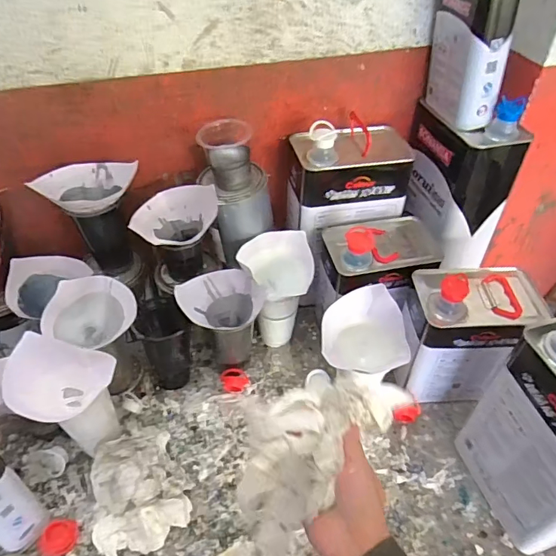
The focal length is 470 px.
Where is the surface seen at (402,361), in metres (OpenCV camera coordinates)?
(0.159, 0.108, 0.599)

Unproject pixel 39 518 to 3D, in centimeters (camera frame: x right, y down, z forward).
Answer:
(-30.0, 30.3, 58.8)

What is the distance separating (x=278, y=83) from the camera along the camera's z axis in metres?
0.669

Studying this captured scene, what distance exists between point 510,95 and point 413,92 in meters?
0.145

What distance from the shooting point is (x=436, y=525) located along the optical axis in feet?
1.980

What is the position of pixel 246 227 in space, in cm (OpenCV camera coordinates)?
(-4.8, -7.7, 71.5)

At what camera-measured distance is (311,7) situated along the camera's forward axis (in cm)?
61.2

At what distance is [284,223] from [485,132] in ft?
1.125

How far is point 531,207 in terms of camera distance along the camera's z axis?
82.8 cm

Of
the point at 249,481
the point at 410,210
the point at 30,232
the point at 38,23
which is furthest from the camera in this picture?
the point at 410,210

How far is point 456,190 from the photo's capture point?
0.702 m

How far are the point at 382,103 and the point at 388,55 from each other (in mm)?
68

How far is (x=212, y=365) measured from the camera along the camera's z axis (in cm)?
76.9

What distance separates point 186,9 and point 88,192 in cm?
28.0

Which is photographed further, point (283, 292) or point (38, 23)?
point (283, 292)

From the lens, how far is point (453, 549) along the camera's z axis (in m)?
0.587

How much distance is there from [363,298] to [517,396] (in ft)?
0.713

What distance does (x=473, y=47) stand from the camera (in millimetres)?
600

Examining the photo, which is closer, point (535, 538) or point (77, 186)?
point (535, 538)

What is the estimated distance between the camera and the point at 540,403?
1.631ft

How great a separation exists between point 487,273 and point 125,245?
1.794 feet

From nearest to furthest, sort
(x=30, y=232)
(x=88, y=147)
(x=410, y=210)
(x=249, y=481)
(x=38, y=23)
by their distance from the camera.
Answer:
(x=249, y=481)
(x=38, y=23)
(x=88, y=147)
(x=30, y=232)
(x=410, y=210)
